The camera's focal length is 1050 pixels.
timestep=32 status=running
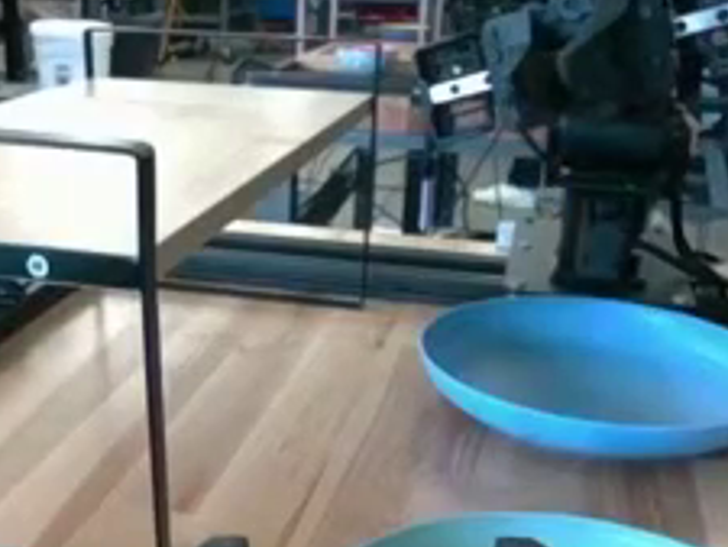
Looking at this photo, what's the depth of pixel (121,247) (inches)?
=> Pixel (121,247) sits about 13.1 in away.
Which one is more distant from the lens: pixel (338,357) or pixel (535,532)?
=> I'd go with pixel (338,357).
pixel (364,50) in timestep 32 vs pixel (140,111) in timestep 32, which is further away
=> Pixel (364,50) in timestep 32 is further away.
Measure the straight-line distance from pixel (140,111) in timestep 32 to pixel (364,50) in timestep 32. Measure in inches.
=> Close to 66.8 in.
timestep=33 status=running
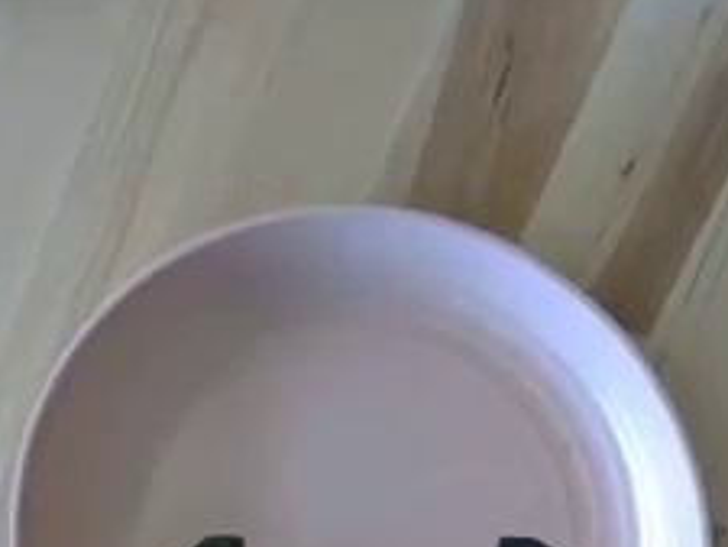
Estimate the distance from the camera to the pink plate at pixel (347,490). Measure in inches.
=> Maybe 12.3 in.
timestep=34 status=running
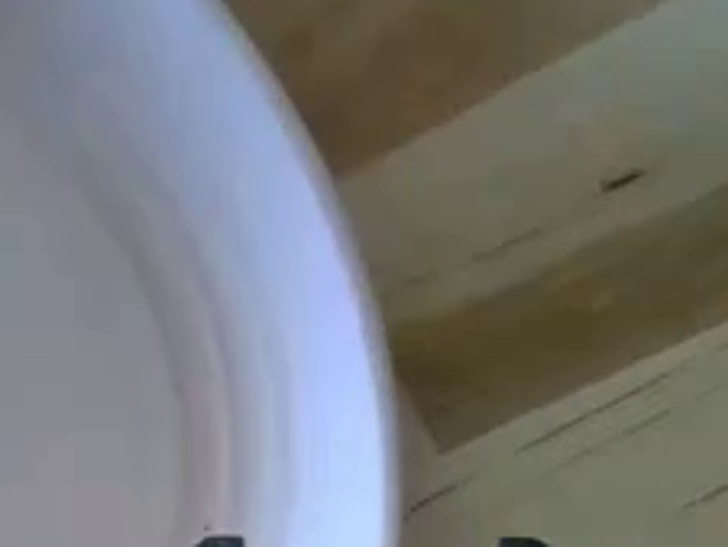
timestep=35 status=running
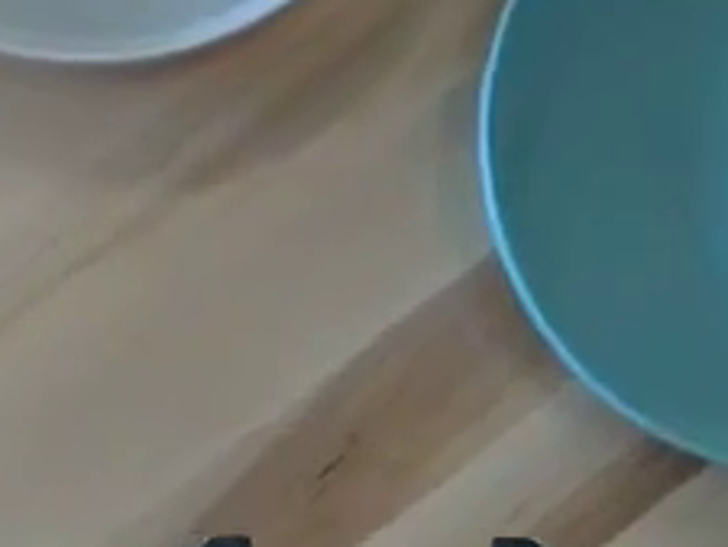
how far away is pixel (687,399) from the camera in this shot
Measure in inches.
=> 11.9 in or so.
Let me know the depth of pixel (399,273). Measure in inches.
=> About 12.1 in from the camera.
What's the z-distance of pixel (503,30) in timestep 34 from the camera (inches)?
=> Close to 5.9 in.
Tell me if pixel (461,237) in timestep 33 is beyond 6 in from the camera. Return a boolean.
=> true
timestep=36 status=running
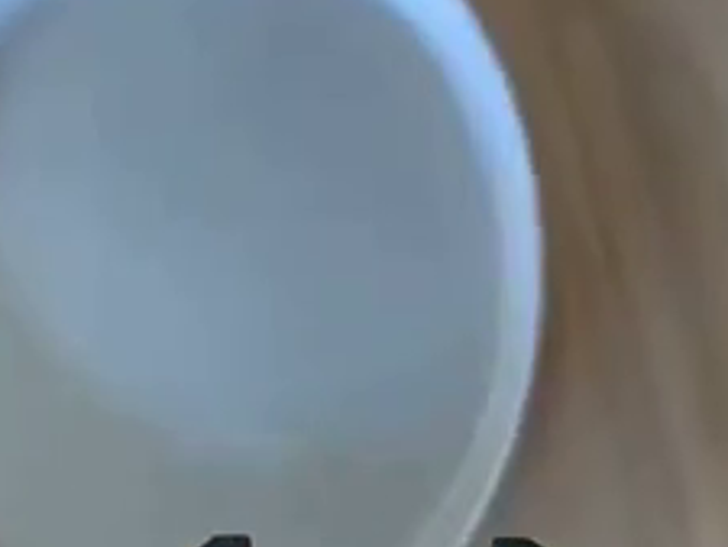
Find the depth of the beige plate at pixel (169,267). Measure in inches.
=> That's 9.4 in.
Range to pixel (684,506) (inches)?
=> 7.5 in, roughly.
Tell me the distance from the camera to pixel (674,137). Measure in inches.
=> The depth is 7.8 in.
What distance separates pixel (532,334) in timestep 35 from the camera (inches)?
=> Its depth is about 12.2 in.
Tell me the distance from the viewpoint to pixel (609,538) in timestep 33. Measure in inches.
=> I'd estimate 11.7 in.
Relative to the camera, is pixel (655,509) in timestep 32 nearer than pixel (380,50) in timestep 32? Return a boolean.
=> true
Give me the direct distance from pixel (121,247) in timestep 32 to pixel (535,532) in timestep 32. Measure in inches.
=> roughly 8.4 in
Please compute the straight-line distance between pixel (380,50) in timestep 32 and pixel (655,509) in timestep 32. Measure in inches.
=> About 68.7 in apart.
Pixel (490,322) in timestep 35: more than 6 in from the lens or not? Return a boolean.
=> true
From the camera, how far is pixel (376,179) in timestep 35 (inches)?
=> 12.2 in or so.
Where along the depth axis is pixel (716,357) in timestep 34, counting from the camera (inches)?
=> Maybe 6.2 in.
